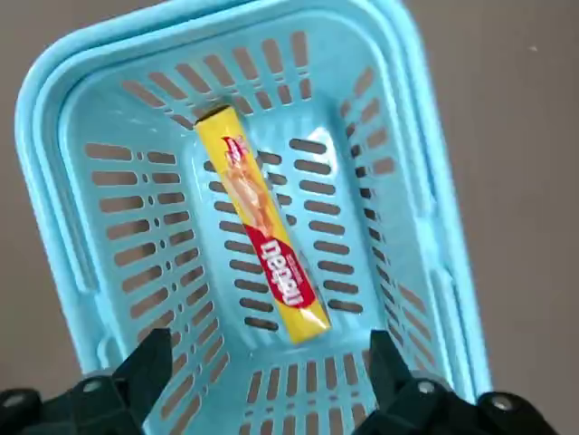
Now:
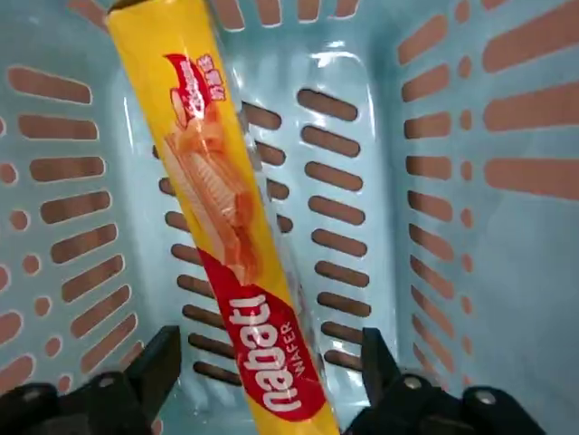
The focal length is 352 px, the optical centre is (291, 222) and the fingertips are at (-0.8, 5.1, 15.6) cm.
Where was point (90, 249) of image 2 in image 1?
[183, 242]
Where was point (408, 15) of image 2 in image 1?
[339, 91]
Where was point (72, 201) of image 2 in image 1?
[174, 215]
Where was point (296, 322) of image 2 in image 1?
[294, 255]
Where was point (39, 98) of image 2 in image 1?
[157, 164]
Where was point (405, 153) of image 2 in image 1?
[353, 167]
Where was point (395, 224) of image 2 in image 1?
[358, 211]
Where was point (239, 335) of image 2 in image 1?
[267, 264]
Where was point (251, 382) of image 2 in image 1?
[275, 290]
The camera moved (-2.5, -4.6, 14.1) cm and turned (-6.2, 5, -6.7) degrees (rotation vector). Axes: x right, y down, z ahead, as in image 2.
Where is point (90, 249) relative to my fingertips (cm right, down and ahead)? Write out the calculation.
Same point in image 1: (183, 242)
Lens distortion: small
Corrected for the turn = (183, 242) rotated by (6.2, -5, 6.7) degrees = (149, 189)
Disparity in y = 189 - 249 = -60 px
Pixels from centre = 189 - 222 = -33 px
Depth = (focal length * move down - pixels from centre * move ahead) / disparity = (352 * (-4.6) - (-33) * 14.1) / (-60) = (-1619.2 - (-465.3)) / (-60) = -1153.9 / (-60) = 19.2 cm
Right of the camera = (x - centre x) * depth / focal length = (90 - 291) * 19.2 / 352 = -11.0 cm
Down from the camera = (y - centre y) * depth / focal length = (249 - 222) * 19.2 / 352 = 1.5 cm
Offset = (right, down, depth) - fingertips = (-11.0, 1.5, 19.2) - (-0.8, 5.1, 15.6) = (-10.2, -3.6, 3.6) cm
Is that point where the fingertips would close? no
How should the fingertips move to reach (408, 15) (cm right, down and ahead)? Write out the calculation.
Same point in image 1: (339, 91)
Lens distortion: small
Corrected for the turn = (339, 91) rotated by (6.2, -5, 6.7) degrees = (327, 52)
Disparity in x = 327 - 408 = -81 px
Pixels from centre = 327 - 291 = 36 px
Depth = (focal length * move right - pixels from centre * move ahead) / disparity = (352 * (-2.5) - 36 * 14.1) / (-81) = (-880 - 507.6) / (-81) = -1387.6 / (-81) = 17.1 cm
Right of the camera = (x - centre x) * depth / focal length = (408 - 291) * 17.1 / 352 = 5.7 cm
Down from the camera = (y - centre y) * depth / focal length = (15 - 222) * 17.1 / 352 = -10.1 cm
Offset = (right, down, depth) - fingertips = (5.7, -10.1, 17.1) - (-0.8, 5.1, 15.6) = (6.5, -15.2, 1.5) cm
Is that point where the fingertips would close? no
